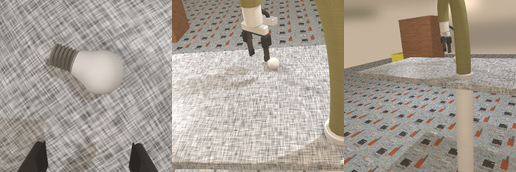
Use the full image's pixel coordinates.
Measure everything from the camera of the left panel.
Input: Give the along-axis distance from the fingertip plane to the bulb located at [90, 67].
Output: Close to 4.1 cm.
